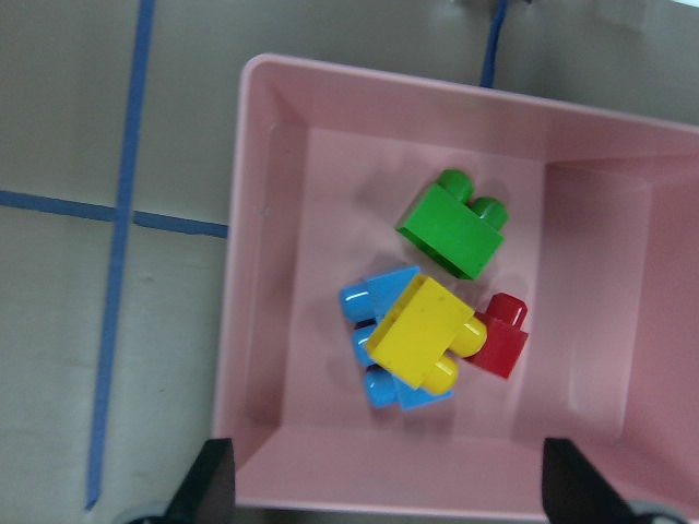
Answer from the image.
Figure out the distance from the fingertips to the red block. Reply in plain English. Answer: The gap is 22.5 centimeters.
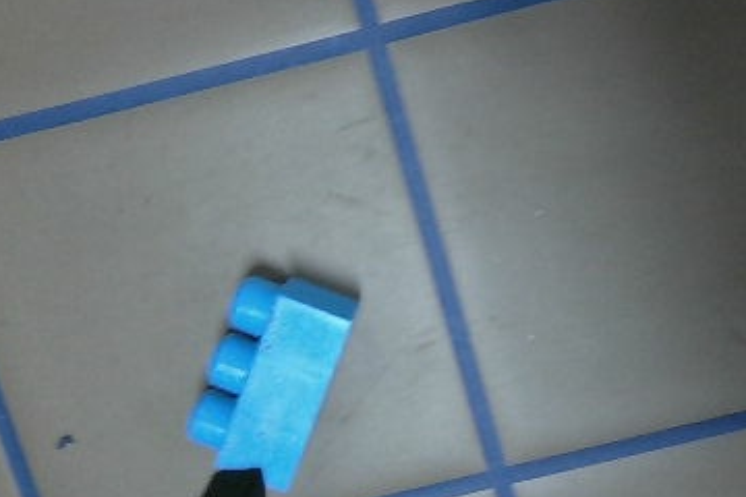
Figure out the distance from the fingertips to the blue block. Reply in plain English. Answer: The gap is 32.3 centimeters.
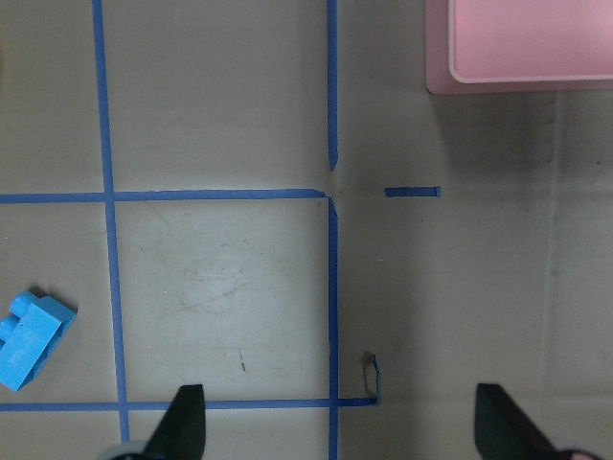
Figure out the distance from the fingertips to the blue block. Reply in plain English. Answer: The gap is 42.8 centimeters.
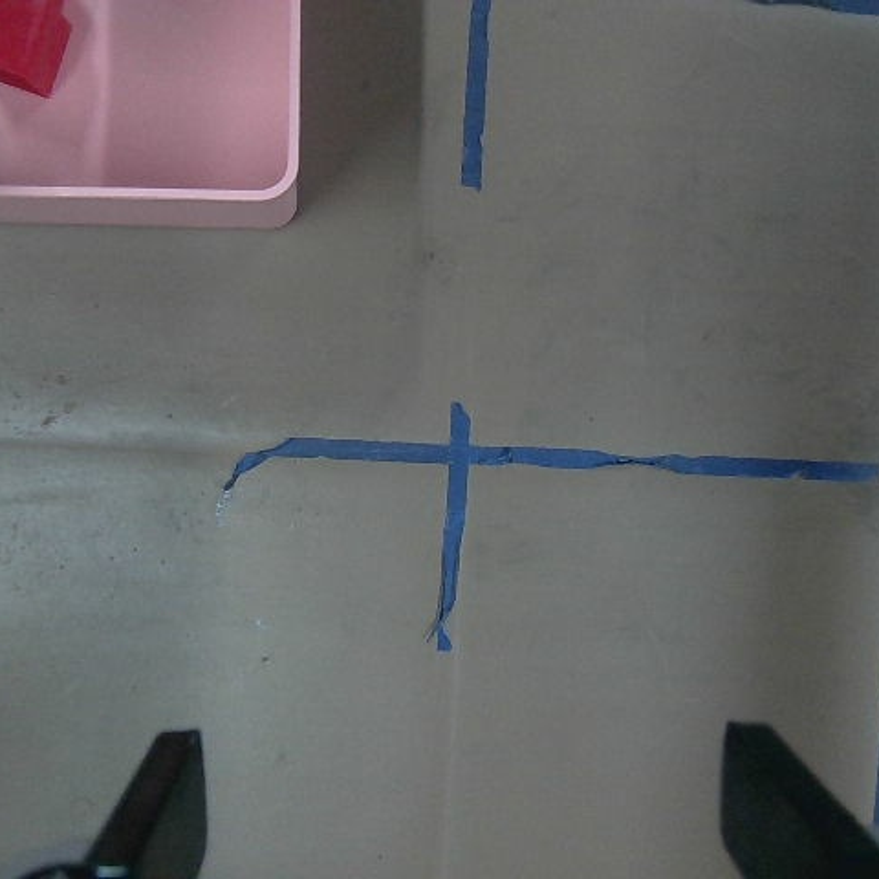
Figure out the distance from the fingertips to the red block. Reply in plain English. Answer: The gap is 37.1 centimeters.
